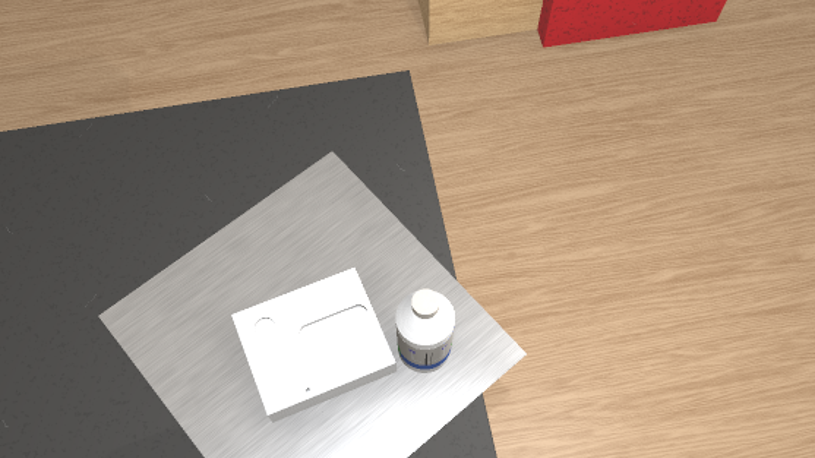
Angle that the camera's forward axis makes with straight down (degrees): 27 deg
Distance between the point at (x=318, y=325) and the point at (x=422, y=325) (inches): 7 in
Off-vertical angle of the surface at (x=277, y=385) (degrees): 90 deg
